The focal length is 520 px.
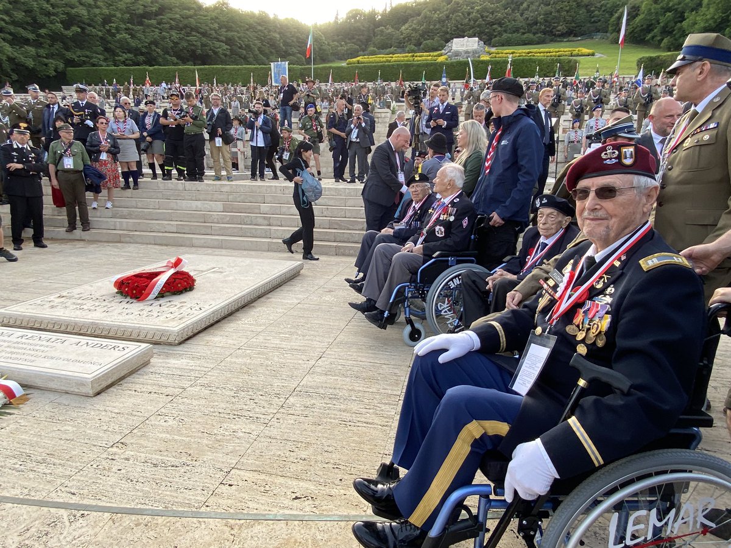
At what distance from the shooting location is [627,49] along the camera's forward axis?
54281mm

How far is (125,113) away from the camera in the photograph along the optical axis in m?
10.5

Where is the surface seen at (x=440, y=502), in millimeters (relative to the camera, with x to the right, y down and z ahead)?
(252, 774, 1760)

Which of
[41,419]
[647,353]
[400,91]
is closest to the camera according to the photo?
[647,353]

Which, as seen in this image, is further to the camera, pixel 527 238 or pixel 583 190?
pixel 527 238

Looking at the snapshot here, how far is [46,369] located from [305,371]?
1762 millimetres

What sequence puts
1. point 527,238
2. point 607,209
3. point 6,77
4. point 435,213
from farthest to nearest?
point 6,77, point 435,213, point 527,238, point 607,209

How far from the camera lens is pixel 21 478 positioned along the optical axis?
2584mm

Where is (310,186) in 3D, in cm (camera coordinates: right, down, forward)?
(-78, -124, 740)

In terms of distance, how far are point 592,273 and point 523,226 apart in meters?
2.56

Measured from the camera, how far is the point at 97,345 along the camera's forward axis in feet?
13.1

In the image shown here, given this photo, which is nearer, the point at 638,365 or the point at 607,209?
the point at 638,365

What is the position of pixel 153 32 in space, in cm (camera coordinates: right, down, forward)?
(-1984, -2263, 4875)

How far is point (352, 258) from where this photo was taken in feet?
27.0

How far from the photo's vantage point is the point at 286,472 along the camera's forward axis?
2.62 metres

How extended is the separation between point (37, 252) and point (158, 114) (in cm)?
416

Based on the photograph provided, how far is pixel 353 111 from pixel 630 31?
58.1 meters

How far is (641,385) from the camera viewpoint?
1.55 metres

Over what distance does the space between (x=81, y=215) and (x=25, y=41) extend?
39603 millimetres

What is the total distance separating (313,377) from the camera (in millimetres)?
3789

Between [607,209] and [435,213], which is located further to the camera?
[435,213]

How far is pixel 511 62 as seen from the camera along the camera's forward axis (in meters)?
41.3

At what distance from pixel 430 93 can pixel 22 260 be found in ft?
32.3
